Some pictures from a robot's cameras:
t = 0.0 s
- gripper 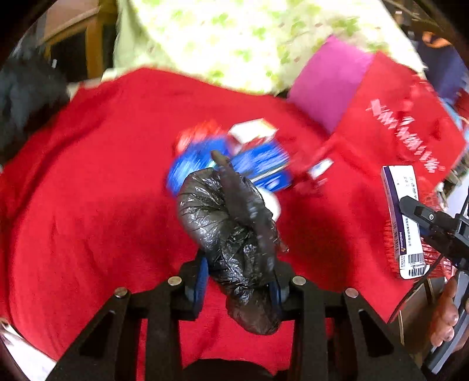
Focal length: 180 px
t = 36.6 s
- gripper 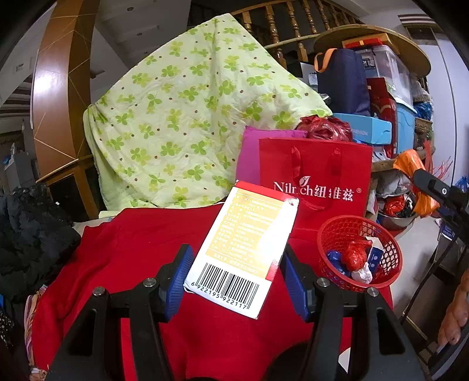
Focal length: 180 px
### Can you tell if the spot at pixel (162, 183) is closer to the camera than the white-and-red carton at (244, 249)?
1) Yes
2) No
2

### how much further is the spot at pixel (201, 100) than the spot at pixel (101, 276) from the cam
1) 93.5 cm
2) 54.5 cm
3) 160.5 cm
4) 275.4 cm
2

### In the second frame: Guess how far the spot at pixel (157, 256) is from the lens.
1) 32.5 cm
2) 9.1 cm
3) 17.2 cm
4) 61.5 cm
4

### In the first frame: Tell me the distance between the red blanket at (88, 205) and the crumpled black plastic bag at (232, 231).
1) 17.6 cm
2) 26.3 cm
2

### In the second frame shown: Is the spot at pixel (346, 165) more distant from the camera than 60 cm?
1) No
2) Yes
1

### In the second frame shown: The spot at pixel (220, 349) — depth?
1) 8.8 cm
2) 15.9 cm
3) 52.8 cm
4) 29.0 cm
4

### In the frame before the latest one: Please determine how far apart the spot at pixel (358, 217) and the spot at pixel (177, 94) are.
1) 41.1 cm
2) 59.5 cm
2

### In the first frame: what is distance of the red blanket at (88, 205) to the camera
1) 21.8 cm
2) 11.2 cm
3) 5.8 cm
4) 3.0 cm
1

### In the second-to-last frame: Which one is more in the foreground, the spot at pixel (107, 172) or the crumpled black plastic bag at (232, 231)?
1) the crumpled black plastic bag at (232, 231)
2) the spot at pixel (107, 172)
1

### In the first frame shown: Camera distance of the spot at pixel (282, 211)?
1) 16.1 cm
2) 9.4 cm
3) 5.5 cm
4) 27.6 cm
4

